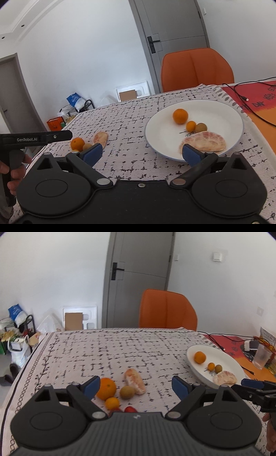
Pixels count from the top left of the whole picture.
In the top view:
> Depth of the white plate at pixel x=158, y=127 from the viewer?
292 millimeters
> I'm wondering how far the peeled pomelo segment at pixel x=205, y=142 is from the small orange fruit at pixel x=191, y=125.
61 millimeters
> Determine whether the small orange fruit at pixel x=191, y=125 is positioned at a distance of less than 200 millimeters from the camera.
No
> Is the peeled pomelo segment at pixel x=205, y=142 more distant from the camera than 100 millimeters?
Yes
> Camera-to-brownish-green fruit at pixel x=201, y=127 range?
238 millimeters
